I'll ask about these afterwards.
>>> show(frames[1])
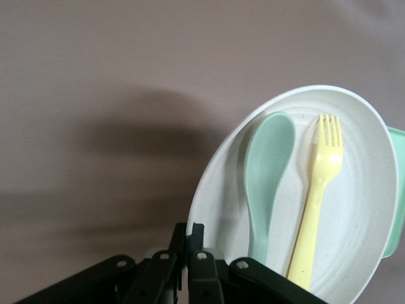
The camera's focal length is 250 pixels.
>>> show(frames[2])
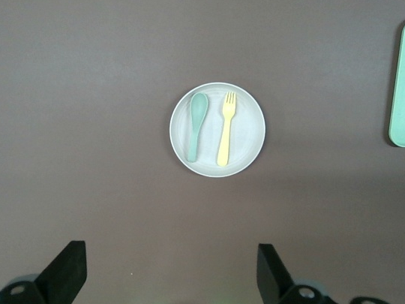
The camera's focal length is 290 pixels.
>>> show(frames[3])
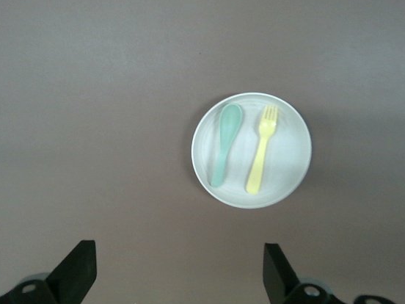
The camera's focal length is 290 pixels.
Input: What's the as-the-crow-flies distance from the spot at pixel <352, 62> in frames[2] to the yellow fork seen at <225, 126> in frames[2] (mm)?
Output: Approximately 294 mm.
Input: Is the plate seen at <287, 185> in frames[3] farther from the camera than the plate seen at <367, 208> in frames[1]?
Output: Yep.
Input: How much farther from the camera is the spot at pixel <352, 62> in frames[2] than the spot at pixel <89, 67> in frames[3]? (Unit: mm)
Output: 138 mm.
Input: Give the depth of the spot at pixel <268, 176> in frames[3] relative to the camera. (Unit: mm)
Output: Approximately 513 mm.
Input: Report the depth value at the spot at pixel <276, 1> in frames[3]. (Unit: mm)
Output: Approximately 446 mm.
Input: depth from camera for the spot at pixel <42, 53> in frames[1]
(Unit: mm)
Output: Approximately 193 mm.
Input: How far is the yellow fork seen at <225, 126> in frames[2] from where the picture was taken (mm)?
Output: Approximately 625 mm.
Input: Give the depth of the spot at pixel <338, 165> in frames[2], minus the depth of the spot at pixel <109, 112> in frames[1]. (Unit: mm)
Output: 425 mm.
